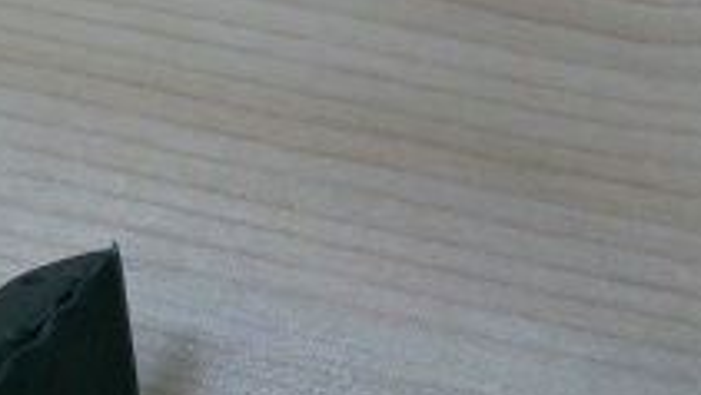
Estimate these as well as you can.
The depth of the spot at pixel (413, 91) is 12 cm.
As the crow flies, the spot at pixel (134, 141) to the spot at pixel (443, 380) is 6 cm.
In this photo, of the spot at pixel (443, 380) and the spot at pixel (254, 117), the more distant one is the spot at pixel (254, 117).
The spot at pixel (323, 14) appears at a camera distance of 13 cm.
